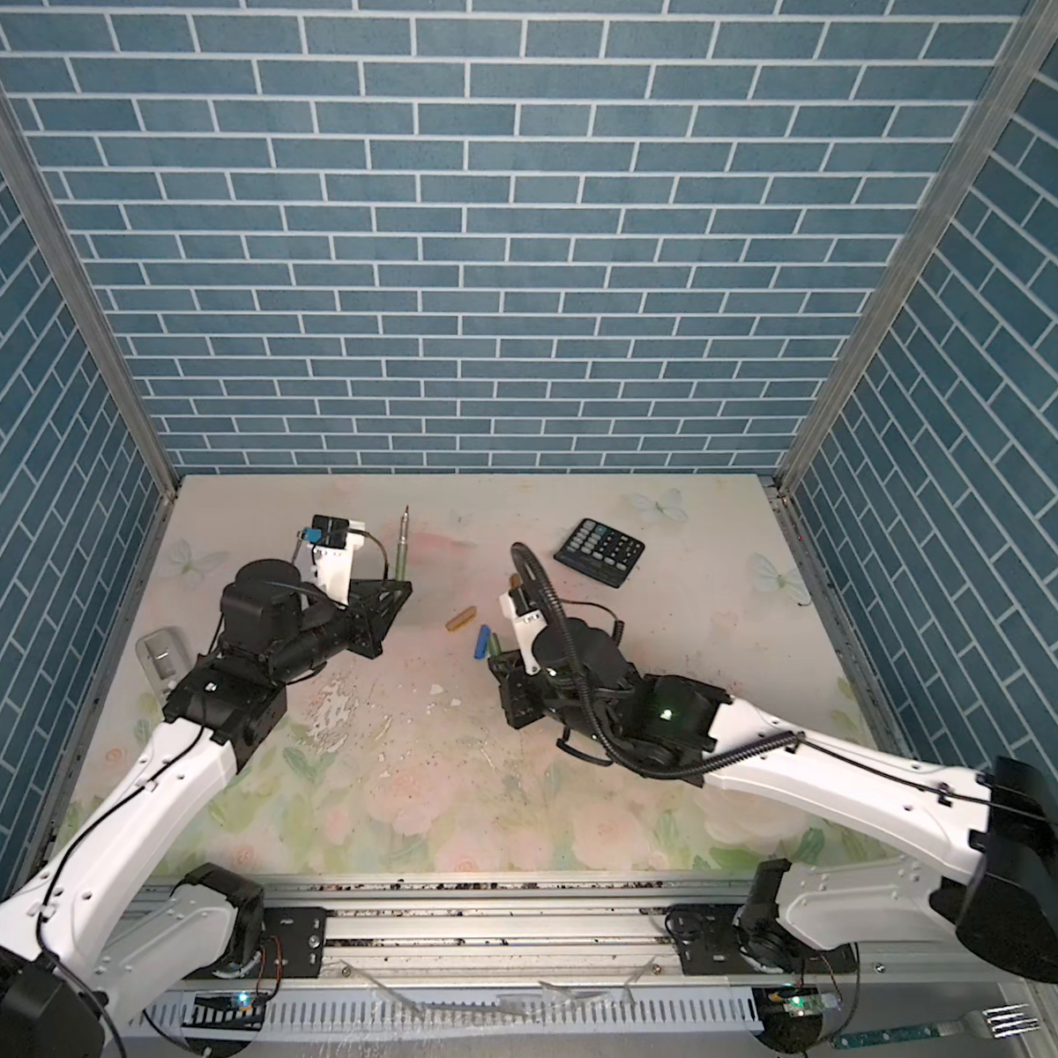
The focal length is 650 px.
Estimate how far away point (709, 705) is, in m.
0.547
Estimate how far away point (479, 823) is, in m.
0.843
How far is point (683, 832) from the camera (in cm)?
83.7
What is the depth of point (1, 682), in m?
0.810
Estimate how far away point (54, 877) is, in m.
0.428
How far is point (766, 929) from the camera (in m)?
0.655
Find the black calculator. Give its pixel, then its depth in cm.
(606, 554), 109.9 cm
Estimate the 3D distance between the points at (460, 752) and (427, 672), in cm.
13.7
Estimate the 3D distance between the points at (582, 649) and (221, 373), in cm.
82.1
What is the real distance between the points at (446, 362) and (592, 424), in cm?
29.5
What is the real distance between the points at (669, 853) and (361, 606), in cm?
52.6
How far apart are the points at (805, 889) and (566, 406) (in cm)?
78.3
